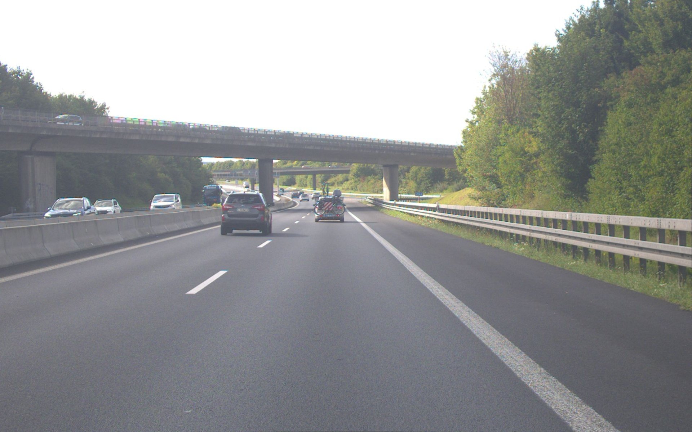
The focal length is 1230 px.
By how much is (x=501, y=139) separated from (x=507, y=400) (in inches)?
2478

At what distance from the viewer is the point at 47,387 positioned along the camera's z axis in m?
9.99

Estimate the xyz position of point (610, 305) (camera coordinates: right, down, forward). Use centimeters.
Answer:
(380, 133, 1759)

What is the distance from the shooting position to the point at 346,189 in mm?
74383

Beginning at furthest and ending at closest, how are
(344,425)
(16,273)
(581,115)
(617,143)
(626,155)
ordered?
(581,115), (617,143), (626,155), (16,273), (344,425)

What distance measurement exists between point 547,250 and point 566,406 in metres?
22.1

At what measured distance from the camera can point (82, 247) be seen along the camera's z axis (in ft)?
106

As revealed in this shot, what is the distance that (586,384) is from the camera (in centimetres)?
1015

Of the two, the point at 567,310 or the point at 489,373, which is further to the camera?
the point at 567,310

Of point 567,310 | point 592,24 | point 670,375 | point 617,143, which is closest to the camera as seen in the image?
point 670,375

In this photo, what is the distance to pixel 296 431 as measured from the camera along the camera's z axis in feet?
26.6

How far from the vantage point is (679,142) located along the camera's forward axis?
34245 millimetres

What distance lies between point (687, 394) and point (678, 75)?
1172 inches

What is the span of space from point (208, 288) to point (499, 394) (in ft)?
37.7

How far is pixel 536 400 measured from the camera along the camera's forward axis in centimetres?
939

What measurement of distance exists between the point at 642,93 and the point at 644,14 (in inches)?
480

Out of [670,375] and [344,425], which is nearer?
[344,425]

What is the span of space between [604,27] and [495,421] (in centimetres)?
4441

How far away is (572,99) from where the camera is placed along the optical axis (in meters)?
44.9

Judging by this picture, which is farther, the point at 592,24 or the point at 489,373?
the point at 592,24

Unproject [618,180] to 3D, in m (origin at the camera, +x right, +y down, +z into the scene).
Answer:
(9.05, -1.02, 40.66)

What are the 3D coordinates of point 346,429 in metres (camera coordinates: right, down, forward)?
(0.02, 1.46, 8.30)

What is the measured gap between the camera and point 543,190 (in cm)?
6230
